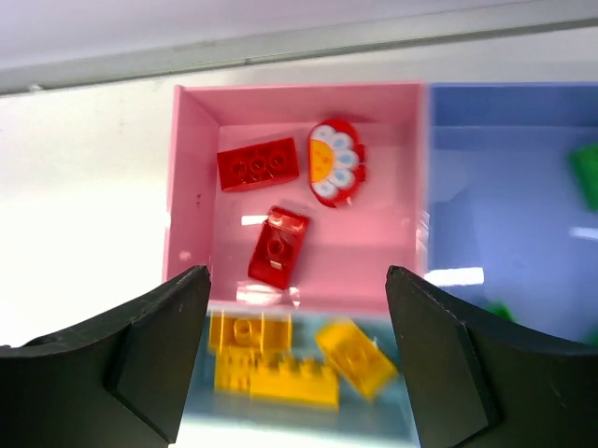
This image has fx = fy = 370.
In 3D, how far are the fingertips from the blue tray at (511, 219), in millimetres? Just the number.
209
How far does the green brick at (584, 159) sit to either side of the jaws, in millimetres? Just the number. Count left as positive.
-204
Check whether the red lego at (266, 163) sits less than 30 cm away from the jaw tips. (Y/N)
Y
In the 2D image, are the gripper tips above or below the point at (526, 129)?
below
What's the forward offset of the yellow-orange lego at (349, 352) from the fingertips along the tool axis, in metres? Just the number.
0.021
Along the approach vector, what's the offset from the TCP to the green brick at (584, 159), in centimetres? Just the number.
12.3
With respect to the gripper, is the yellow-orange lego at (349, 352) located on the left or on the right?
right
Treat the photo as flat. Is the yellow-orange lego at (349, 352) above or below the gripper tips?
below
